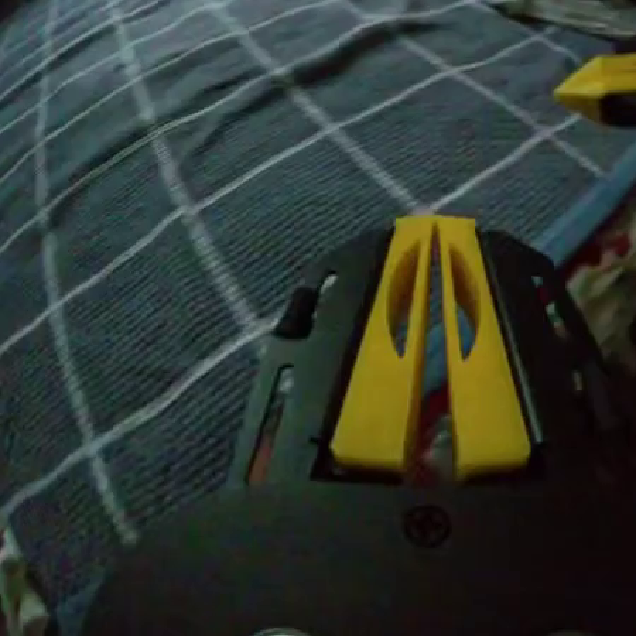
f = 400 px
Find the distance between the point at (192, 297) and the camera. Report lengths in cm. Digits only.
42.0
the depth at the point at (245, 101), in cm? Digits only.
53.5
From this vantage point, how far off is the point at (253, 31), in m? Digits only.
0.624
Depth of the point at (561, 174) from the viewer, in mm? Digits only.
387
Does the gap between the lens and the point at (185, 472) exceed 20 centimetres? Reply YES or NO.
YES
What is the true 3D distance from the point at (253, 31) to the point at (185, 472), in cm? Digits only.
70.7
